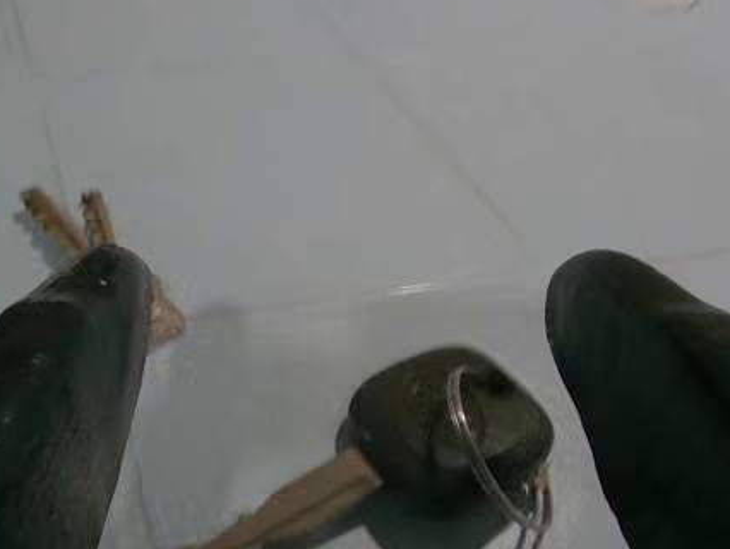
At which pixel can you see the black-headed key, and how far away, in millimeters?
(418, 446), 117 millimeters

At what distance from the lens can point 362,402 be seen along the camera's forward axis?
12.6cm

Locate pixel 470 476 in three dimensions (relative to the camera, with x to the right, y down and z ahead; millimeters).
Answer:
(17, 33, 115)

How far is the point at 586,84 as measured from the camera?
0.234 meters

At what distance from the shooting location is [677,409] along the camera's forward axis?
74 mm

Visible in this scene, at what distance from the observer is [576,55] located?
252mm

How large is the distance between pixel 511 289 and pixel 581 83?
0.111 m

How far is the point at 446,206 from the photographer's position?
0.582 ft

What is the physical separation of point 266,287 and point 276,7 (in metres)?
0.146

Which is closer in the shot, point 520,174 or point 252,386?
point 252,386

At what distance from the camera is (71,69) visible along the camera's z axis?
0.202 meters

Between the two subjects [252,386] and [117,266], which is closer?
[117,266]

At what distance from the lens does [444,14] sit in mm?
265

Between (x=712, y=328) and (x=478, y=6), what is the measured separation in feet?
0.753

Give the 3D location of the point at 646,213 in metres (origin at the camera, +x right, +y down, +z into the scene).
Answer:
(0.074, -0.016, 0.185)

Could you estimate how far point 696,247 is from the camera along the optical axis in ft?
0.582

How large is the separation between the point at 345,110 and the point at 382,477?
0.397 ft

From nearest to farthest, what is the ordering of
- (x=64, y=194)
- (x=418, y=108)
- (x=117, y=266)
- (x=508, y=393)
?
1. (x=117, y=266)
2. (x=508, y=393)
3. (x=64, y=194)
4. (x=418, y=108)
